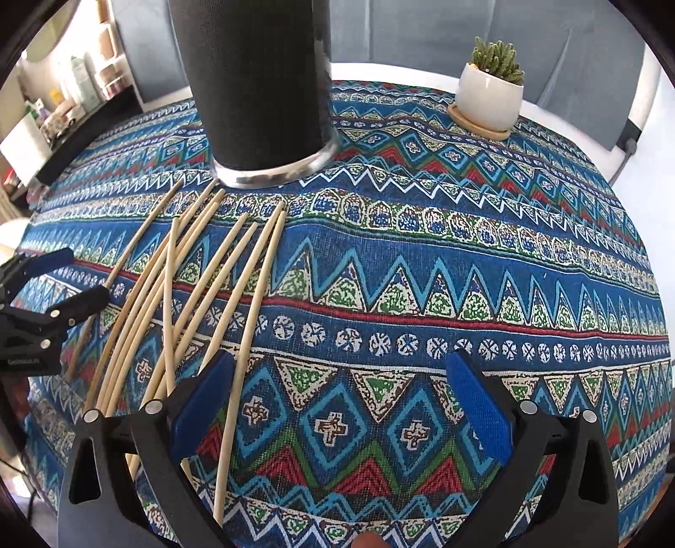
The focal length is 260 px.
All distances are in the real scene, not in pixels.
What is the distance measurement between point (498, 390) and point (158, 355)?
16.0 centimetres

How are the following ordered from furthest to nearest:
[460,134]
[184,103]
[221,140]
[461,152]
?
[184,103] → [460,134] → [461,152] → [221,140]

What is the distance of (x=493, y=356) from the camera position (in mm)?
111

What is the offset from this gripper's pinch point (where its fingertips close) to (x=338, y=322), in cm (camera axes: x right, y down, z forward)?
(0.0, -1.6, -0.5)

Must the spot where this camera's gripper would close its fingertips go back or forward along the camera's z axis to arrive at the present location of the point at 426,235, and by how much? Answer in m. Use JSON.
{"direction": "forward", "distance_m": 0.020}

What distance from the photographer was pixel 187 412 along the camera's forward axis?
2.52 inches

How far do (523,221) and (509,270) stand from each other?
0.05m

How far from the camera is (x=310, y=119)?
15.3 cm

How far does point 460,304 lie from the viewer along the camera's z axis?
0.13 m

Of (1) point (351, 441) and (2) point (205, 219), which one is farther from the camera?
(2) point (205, 219)

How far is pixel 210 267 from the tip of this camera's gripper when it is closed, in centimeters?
8.7

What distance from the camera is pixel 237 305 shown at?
0.13 metres

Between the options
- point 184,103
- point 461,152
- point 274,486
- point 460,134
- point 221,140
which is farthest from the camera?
point 184,103

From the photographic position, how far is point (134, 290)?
134 mm

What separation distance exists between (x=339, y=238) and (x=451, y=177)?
0.357ft

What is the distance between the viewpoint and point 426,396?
10.3 cm

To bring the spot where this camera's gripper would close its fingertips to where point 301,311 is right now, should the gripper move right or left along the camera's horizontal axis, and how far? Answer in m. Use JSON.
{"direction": "left", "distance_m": 0.018}

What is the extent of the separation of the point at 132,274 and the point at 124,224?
6.8 centimetres

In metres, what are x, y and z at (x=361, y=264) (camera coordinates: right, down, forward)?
(0.014, -0.008, 0.140)

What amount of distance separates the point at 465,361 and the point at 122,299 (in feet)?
0.66

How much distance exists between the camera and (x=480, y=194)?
0.17 meters

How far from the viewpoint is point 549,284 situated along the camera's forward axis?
130mm

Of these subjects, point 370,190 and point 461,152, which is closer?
point 370,190

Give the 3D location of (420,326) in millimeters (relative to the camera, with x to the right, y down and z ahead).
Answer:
(41, 23, 121)

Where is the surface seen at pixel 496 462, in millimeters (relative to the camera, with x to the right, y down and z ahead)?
(77, 87, 83)

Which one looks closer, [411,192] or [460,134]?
[411,192]

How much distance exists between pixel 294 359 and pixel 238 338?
31 millimetres
